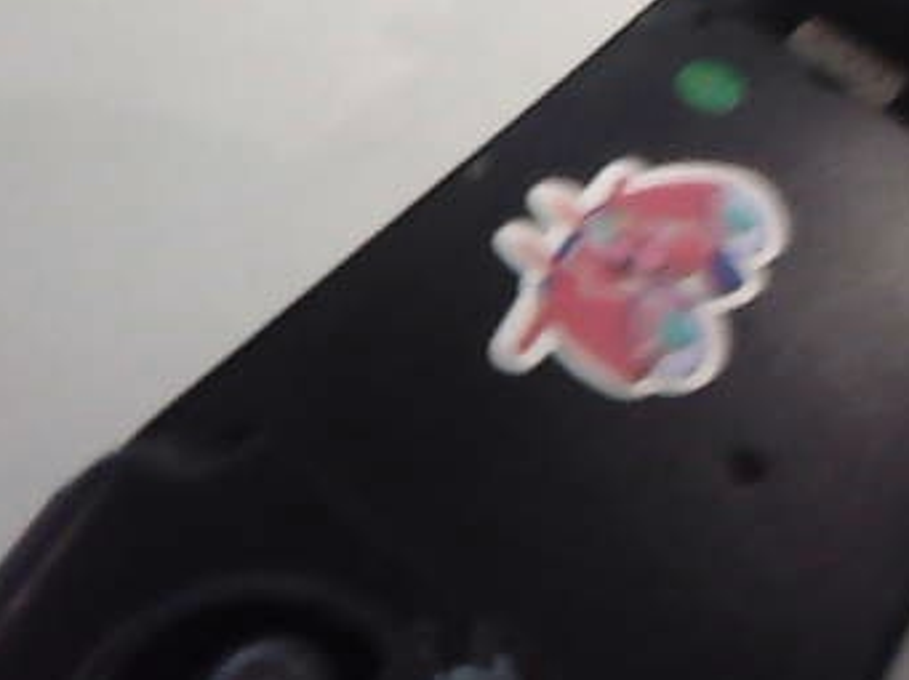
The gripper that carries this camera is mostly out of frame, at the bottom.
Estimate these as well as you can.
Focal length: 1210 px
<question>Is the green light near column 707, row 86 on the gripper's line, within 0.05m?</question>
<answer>yes</answer>
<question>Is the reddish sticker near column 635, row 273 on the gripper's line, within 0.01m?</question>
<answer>no</answer>
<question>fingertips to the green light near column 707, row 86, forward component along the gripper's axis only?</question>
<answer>around 10.7cm</answer>
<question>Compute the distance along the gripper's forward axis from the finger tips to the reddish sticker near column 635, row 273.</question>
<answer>around 7.1cm</answer>
